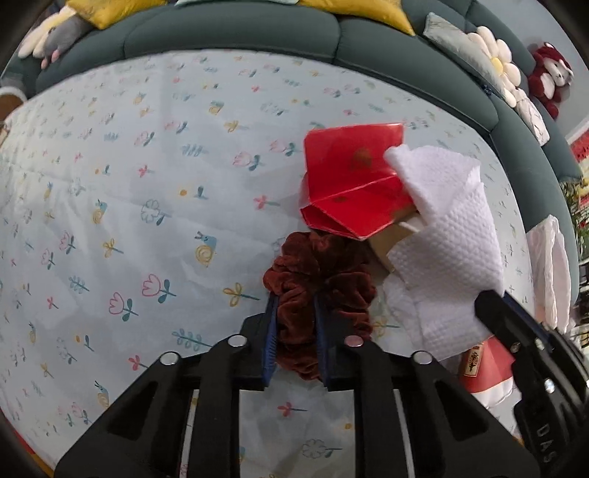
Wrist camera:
Q1. Is the surface at 379,331 more than 23 centimetres from where the picture was taken?
a: Yes b: No
A1. b

Q2. Does the pale blue floral tablecloth seen at 129,184 or the surface at 357,402 sit farther from the camera?
a: the surface at 357,402 b: the pale blue floral tablecloth seen at 129,184
A2. b

Q3. What's the camera-distance offset of the surface at 450,136 beyond the surface at 304,341?
a: 46.3 centimetres b: 88.5 centimetres c: 24.2 centimetres d: 12.7 centimetres
A3. d

Q4. What distance is the surface at 200,229 from the camera at?
a: 13.4 centimetres b: 29.2 centimetres
A4. a

Q5. Would you say the surface at 153,352 is behind the surface at 148,218, depth-wise, from the camera's view?
a: Yes b: No
A5. b

Q6. The surface at 379,331 from the pale blue floral tablecloth seen at 129,184, distance?
a: 5.0 centimetres b: 8.1 centimetres c: 12.9 centimetres d: 20.6 centimetres
A6. d

